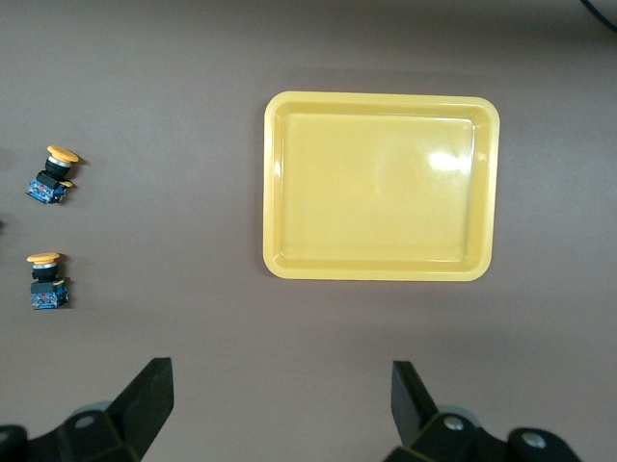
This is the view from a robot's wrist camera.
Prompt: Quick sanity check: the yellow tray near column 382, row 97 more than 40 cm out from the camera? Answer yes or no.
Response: yes

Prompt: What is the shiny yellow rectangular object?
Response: An empty tray

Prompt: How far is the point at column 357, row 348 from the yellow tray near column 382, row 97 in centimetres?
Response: 37.7

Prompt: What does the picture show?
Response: A robot's-eye view of a plain grey surface with a rectangular tray and two small blue, black and orange objects, with dark gripper parts at the bottom edge.

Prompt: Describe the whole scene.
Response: An empty yellow tray with rounded corners lies on a grey surface, right of centre. Two small objects with orange tops and blue and black bodies stand near the left edge. Black gripper parts reach in from the bottom, and a dark cable shows in the top right corner.

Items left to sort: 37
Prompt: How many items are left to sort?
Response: 37 items

